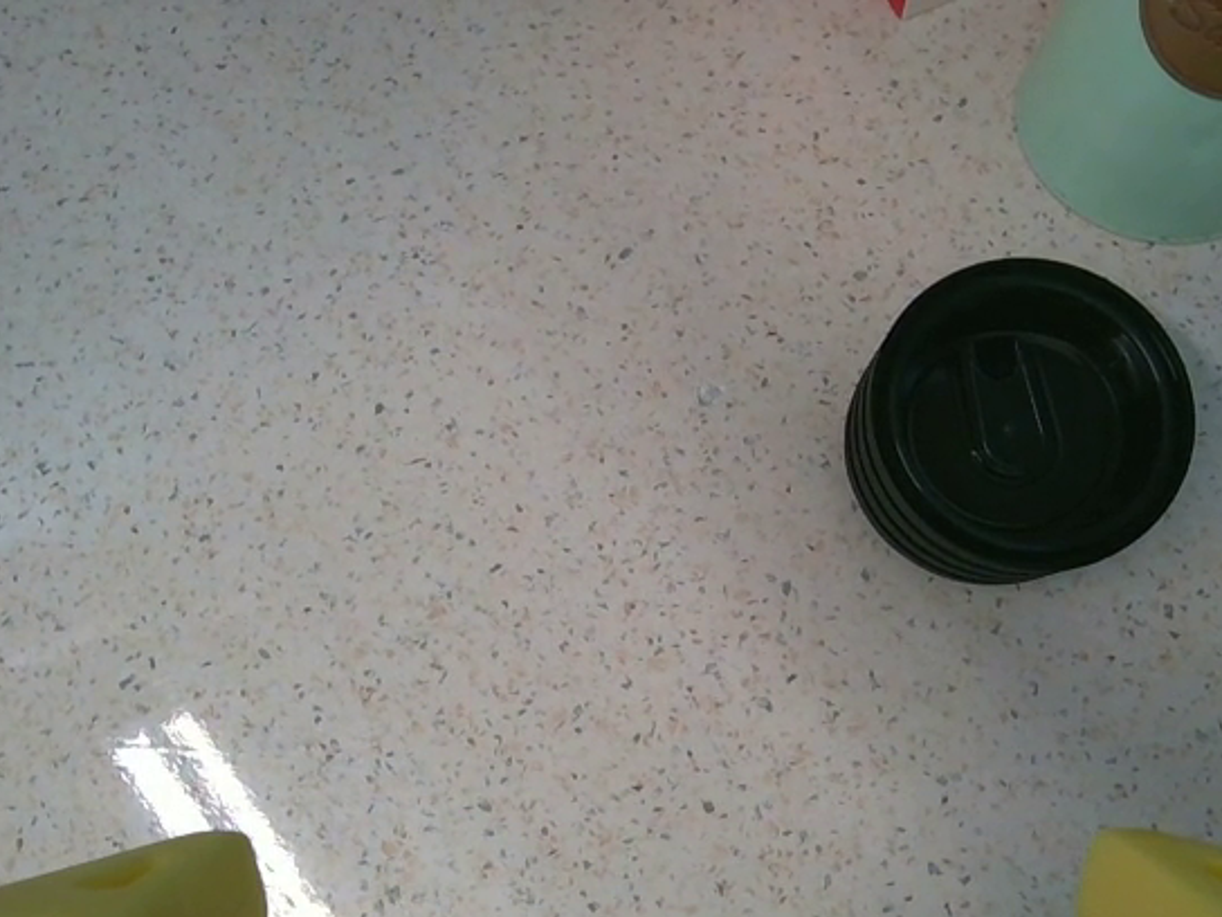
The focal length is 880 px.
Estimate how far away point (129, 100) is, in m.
0.346
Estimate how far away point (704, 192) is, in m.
0.326
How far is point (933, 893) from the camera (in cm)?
26.6
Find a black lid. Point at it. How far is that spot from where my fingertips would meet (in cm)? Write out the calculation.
Where the fingertips would meet: pixel (667, 875), depth: about 9.3 cm
Black lid: pixel (1027, 410), depth: about 25.8 cm
Forward = object depth - fingertip depth = 25.8 - 9.3 = 16.5 cm
Right of the fingertips: about 10.8 cm
Down from the fingertips: about -7.5 cm
Total distance = sqrt(forward^2 + right^2 + down^2) = sqrt(16.5^2 + 10.8^2 + (-7.5)^2) = 21.1 cm
